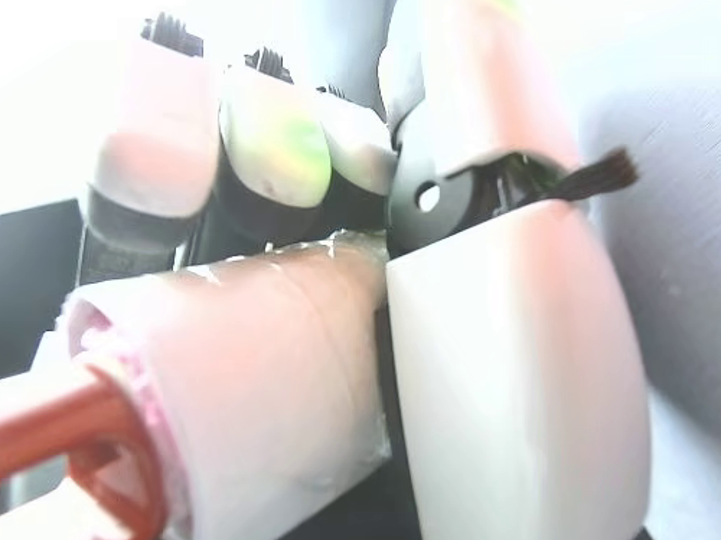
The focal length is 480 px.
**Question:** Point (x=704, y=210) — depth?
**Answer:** About 179 millimetres.

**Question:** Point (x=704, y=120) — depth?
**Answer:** About 173 millimetres.

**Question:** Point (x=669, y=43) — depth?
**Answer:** About 183 millimetres.

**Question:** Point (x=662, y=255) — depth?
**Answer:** About 204 millimetres.

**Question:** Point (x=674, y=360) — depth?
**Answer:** About 207 millimetres.

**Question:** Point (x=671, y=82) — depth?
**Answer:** About 186 millimetres.

